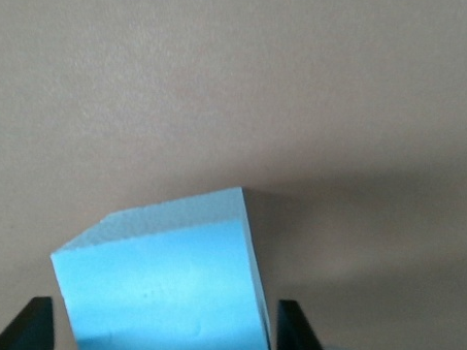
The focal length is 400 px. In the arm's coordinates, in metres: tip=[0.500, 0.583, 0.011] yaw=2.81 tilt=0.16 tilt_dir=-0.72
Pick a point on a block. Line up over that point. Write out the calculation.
Block: at (167, 307)
Where the gripper would land: (169, 309)
Gap right in the image ≈ 0.009 m
Gap up in the image ≈ 0.020 m
Image right, in the arm's axes = (cos(yaw), sin(yaw)) = (cos(2.81), sin(2.81)) = (-0.946, 0.326)
Image up, in the arm's axes = (-sin(yaw), cos(yaw)) = (-0.326, -0.946)
Move = gap right · image right + gap up · image up = 0.009 · (-0.946, 0.326) + 0.020 · (-0.326, -0.946) = (-0.015, -0.016) m
New position = tip + move = (0.500, 0.583) + (-0.015, -0.016) = (0.485, 0.567) m
Distance to move = √((-0.015)² + (-0.016)²) = 0.022 m
Lined up before moving (within 0.02 m)? 0.022 ≥ 0.02, so no
